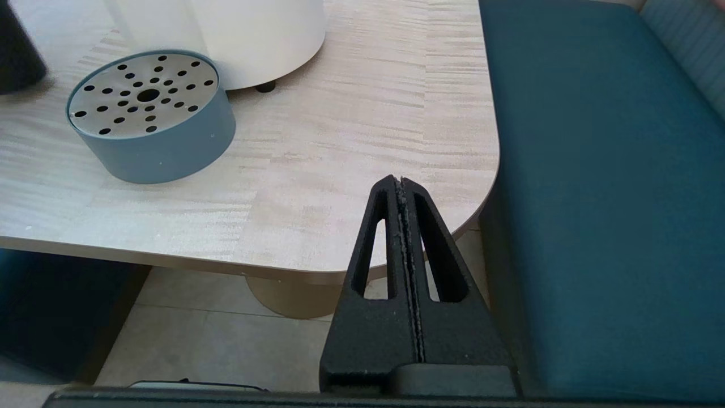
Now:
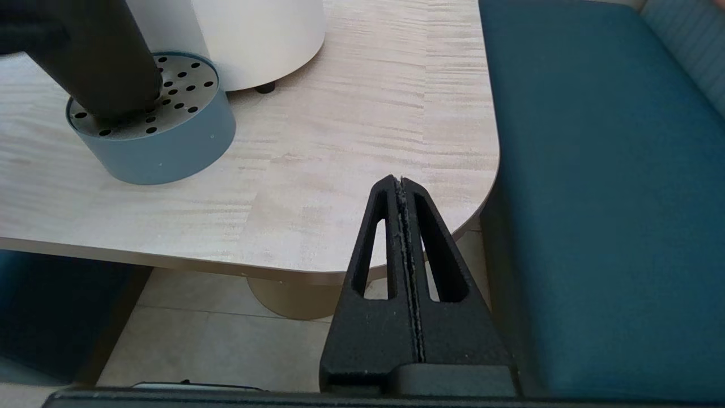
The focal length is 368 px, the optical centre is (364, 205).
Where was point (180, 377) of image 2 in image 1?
[180, 376]
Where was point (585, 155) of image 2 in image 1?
[584, 155]
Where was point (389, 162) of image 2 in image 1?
[389, 162]
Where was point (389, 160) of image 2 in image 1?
[389, 160]
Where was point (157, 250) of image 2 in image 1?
[157, 249]
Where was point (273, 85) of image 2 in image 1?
[273, 84]
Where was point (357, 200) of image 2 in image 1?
[357, 199]
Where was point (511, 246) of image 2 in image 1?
[510, 245]
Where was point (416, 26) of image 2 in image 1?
[416, 26]
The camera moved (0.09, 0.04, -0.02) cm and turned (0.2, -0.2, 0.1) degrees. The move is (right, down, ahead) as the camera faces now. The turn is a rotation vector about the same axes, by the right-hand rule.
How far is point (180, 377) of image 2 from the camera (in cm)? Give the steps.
Match in image 1: (180, 376)
Lens distortion: small
Corrected for the turn = (180, 376) rotated by (-0.2, 0.2, -0.1) degrees = (182, 378)
Disparity in x = 182 - 180 = 2 px, too small to triangulate
Estimated depth ≈ 92.7 cm
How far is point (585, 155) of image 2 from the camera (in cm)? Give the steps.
Match in image 1: (584, 155)
Lens distortion: small
Corrected for the turn = (584, 155) rotated by (-0.2, 0.2, -0.1) degrees = (586, 156)
Disparity in x = 586 - 585 = 1 px, too small to triangulate
Estimated depth ≈ 74.5 cm
